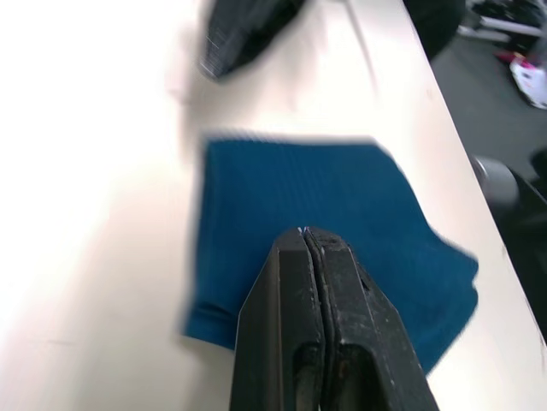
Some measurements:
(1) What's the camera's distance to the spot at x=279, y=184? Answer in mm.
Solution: approximately 124 mm
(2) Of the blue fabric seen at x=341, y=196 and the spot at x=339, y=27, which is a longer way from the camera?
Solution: the spot at x=339, y=27
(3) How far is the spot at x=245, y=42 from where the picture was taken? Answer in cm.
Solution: approximately 13.2 cm
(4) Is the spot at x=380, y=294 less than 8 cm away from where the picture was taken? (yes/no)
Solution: yes
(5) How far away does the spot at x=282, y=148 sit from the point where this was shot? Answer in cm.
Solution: approximately 13.8 cm
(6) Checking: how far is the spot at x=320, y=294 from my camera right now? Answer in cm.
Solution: approximately 6.4 cm
